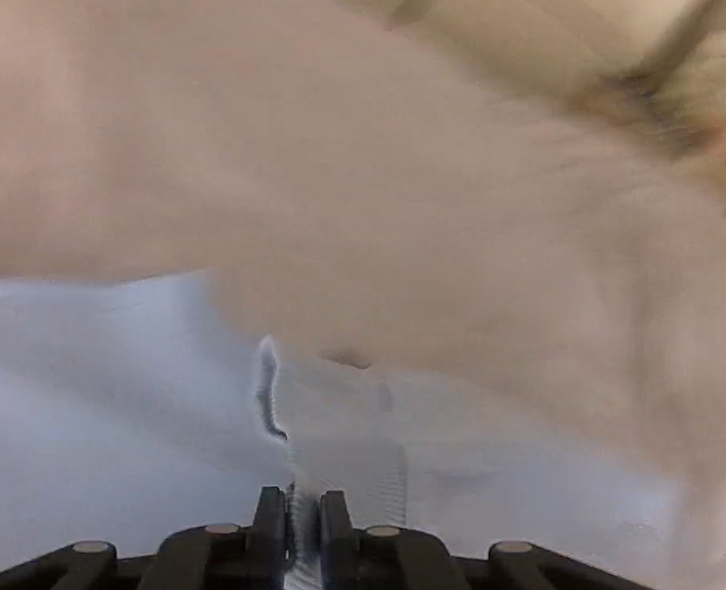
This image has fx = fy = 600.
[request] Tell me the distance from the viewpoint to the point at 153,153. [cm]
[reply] 41.7 centimetres
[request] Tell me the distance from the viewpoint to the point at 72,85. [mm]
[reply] 398 millimetres
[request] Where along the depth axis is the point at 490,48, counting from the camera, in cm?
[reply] 201.6 centimetres
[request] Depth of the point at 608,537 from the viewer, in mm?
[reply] 417 millimetres
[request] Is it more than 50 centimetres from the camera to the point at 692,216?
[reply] Yes
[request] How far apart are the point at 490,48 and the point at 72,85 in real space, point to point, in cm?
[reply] 190.1 centimetres
